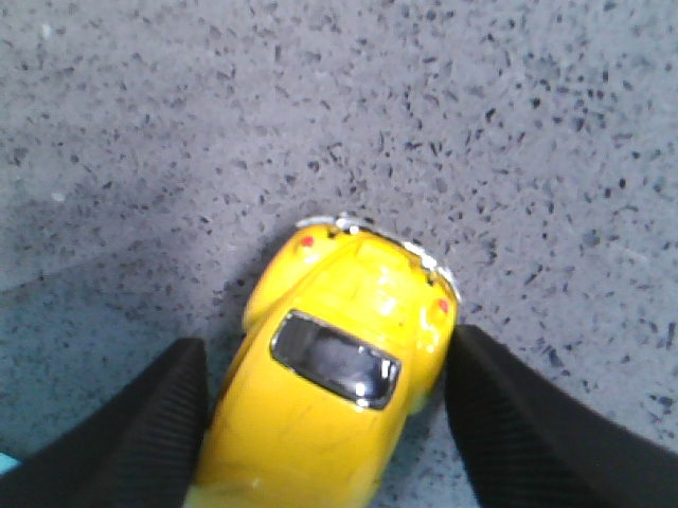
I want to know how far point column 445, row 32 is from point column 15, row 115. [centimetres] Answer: 11.8 cm or so.
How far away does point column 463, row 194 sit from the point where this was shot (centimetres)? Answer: I'd estimate 12.4 cm.
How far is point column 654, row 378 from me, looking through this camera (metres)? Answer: 0.123 m or so.
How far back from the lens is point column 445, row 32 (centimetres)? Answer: Somewhere near 11.7 cm.
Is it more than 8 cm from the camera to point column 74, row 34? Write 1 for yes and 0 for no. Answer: 1
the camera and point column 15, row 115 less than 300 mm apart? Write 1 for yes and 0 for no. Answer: 1
